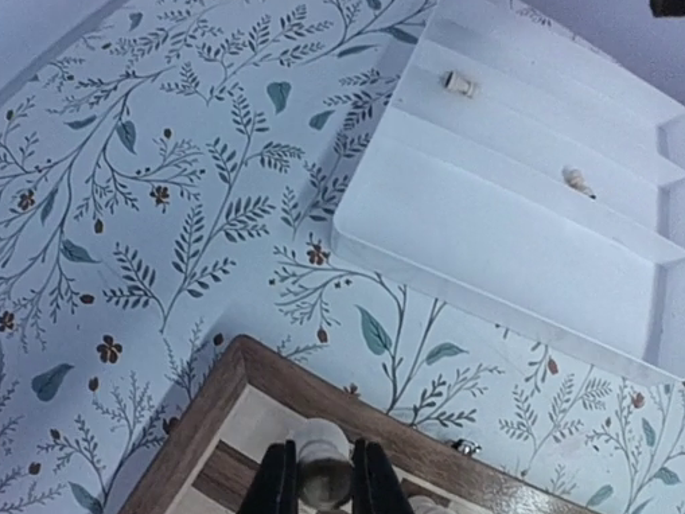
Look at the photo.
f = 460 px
Which object has the greater depth, the spot at pixel <401, 407> or the spot at pixel <186, 58>?
Answer:
spot at pixel <186, 58>
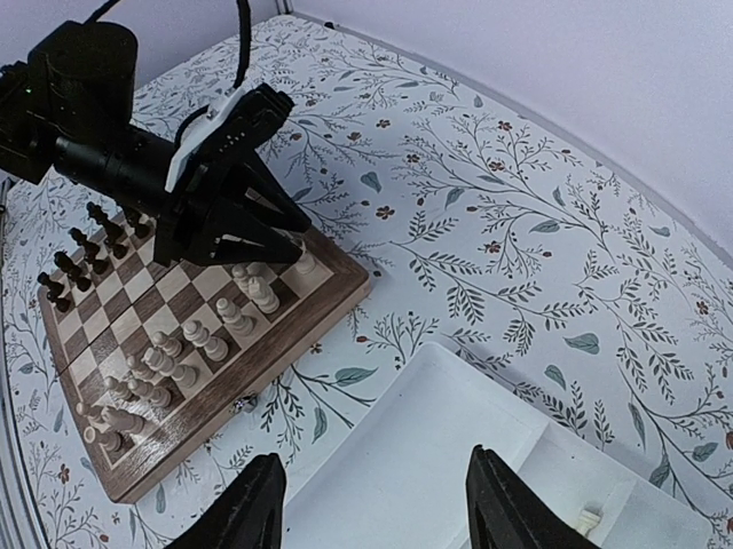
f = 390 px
Which object has the greater depth, the spot at pixel <592, 137> or the spot at pixel <622, 364>?
Answer:
spot at pixel <592, 137>
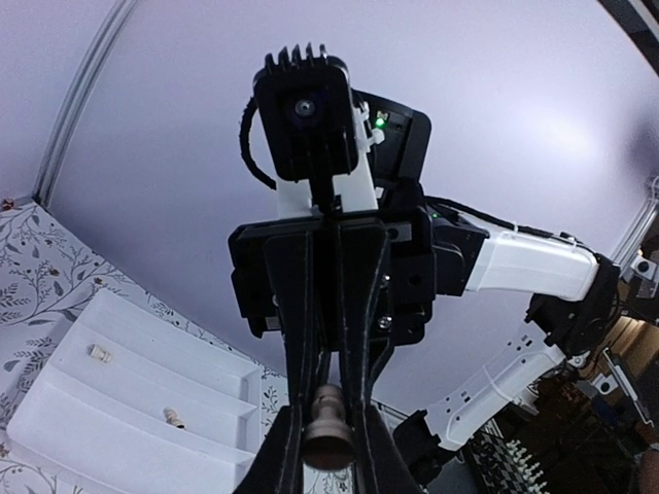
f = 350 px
Which object has the greater depth, the spot at pixel <299, 84> or the spot at pixel <169, 307>?
Answer:
spot at pixel <169, 307>
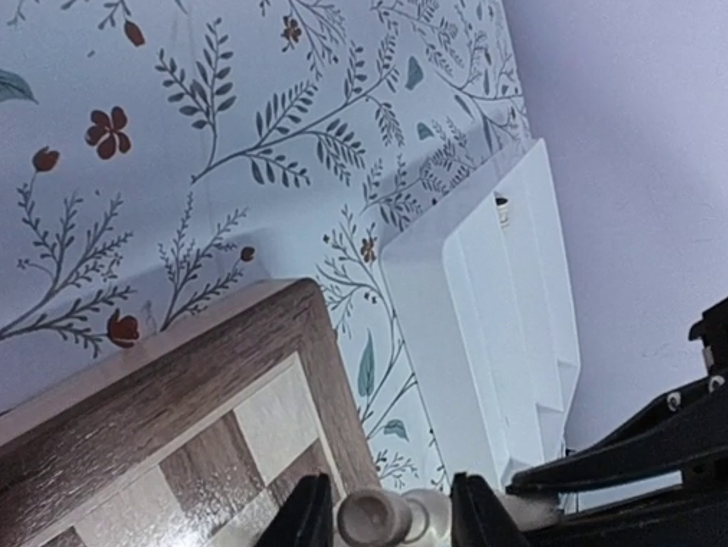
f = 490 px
Which object has the greater depth, the spot at pixel <684, 373> or the spot at pixel <5, 258>?
Answer:
spot at pixel <684, 373>
